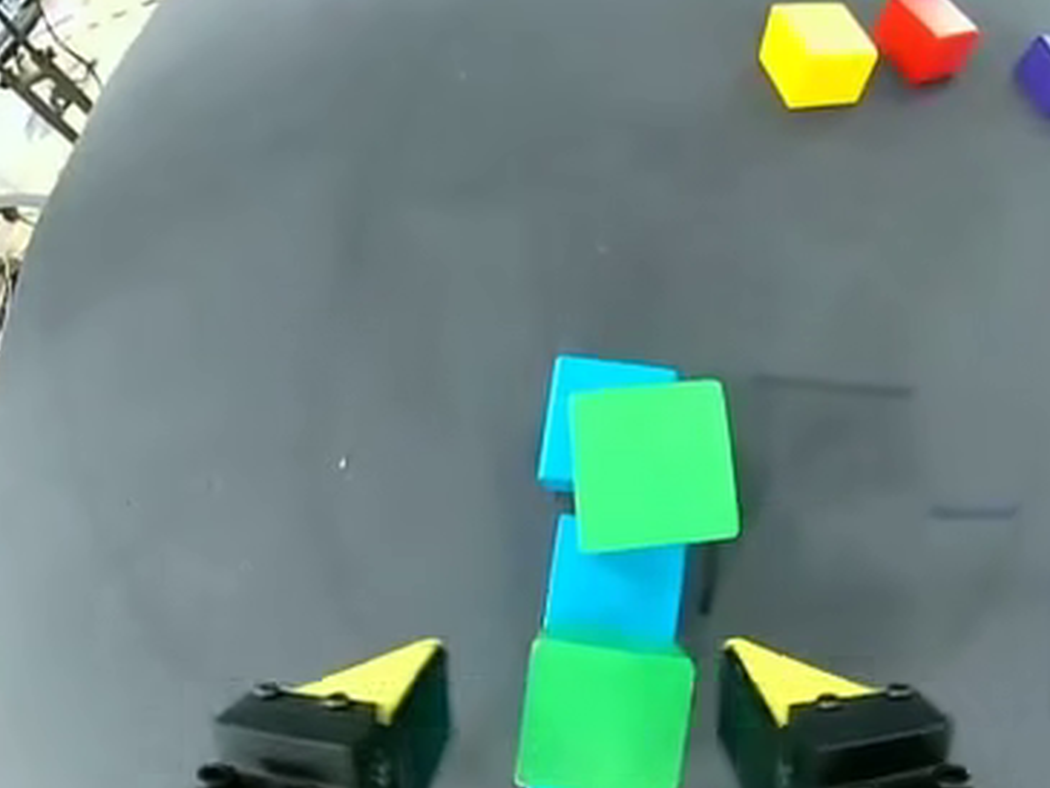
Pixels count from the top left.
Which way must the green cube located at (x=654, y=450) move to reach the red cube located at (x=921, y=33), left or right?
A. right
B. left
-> A
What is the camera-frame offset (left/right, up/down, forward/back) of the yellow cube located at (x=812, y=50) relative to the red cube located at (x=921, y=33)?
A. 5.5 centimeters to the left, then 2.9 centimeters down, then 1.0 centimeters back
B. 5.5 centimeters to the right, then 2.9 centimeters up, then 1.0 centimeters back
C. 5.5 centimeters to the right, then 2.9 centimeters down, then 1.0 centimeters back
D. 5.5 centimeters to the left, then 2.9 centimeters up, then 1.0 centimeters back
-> A
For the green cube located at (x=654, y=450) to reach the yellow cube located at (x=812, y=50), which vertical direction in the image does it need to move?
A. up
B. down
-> A
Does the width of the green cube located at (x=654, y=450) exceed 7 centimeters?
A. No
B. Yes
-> A
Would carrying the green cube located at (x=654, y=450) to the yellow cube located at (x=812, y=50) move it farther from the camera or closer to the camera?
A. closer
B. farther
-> B
